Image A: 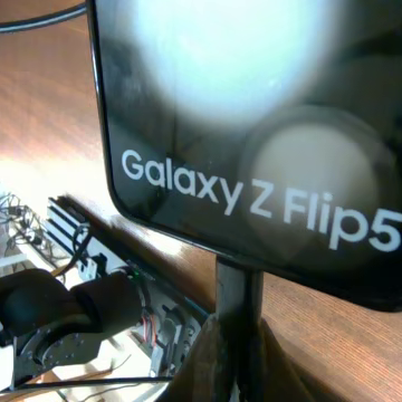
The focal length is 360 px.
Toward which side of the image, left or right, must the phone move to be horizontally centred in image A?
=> Left
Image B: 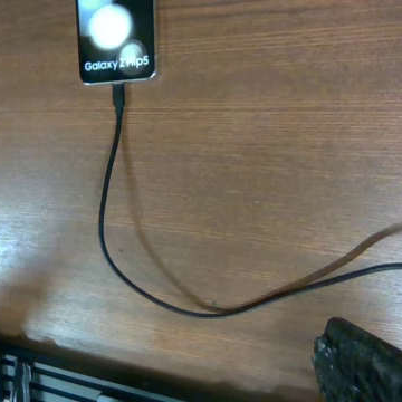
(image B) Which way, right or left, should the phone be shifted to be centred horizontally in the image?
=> Right
